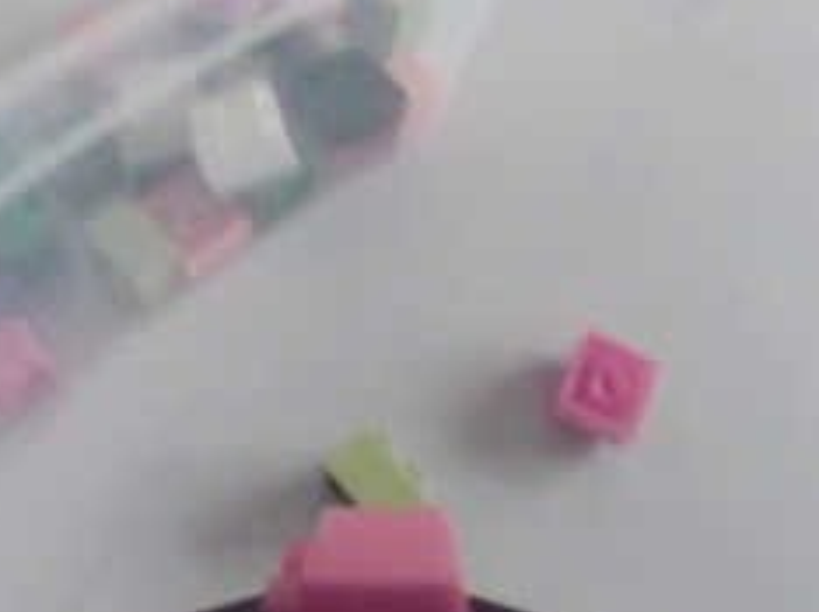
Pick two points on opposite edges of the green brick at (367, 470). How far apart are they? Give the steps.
Physical span: about 2.9 cm
Opposite edges: (327, 470), (414, 470)
Span in pixels = 414 - 327 = 87 px
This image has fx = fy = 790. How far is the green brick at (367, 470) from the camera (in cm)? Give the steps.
Distance from the camera = focal length * physical span / span in pixels = 790 * 2.9 / 87 = 26.3 cm
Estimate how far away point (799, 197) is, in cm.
34.3
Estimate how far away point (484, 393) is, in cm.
30.2
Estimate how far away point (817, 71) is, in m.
0.371
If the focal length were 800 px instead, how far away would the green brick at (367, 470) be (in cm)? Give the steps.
Distance from the camera = focal length * physical span / span in pixels = 800 * 2.9 / 87 = 26.7 cm
